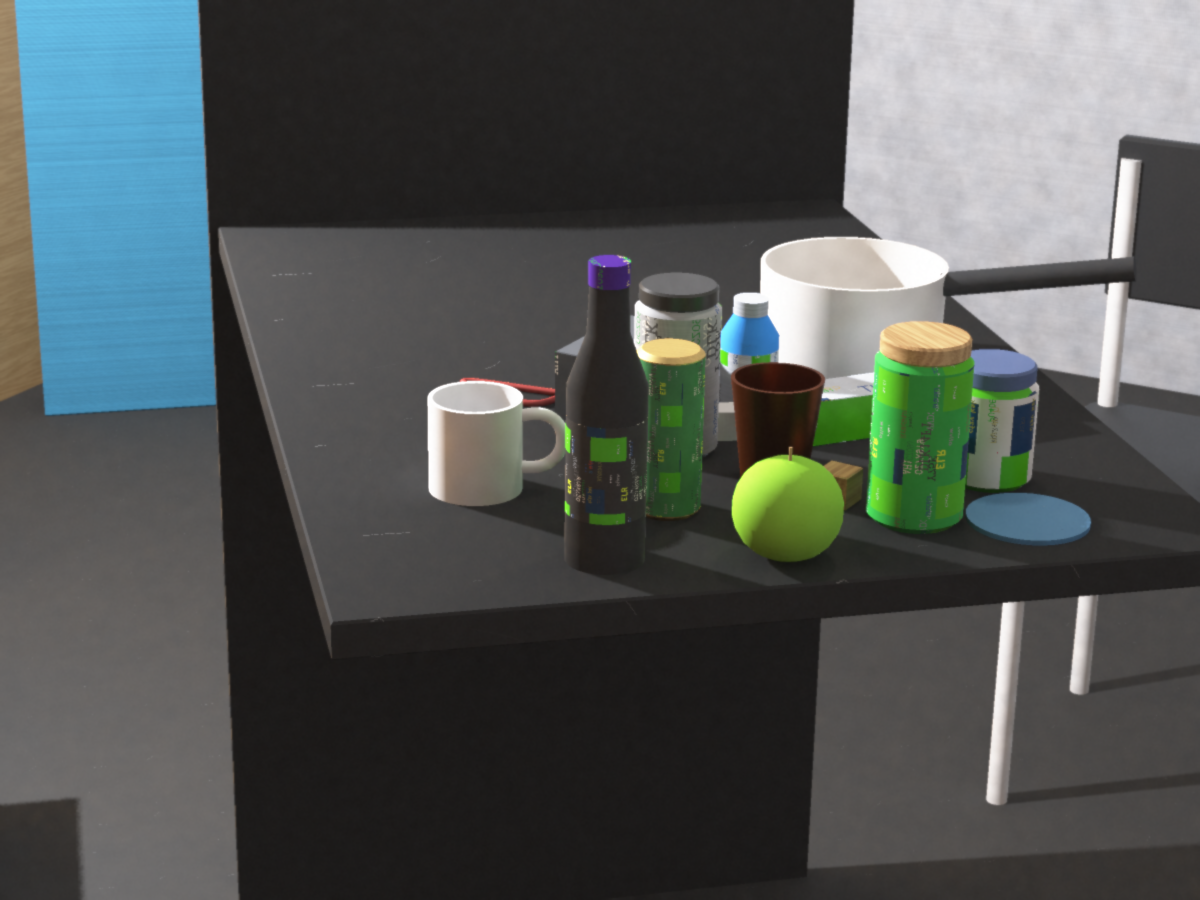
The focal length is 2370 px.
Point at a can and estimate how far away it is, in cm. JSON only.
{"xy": [674, 427], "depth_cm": 180.7}
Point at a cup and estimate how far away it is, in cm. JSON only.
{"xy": [775, 410], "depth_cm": 186.0}
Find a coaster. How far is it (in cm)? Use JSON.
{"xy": [1028, 519], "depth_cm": 184.3}
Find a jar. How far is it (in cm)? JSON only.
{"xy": [1001, 421], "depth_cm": 187.6}
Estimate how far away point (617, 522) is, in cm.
172.9
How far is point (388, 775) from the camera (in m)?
2.878
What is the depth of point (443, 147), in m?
2.613
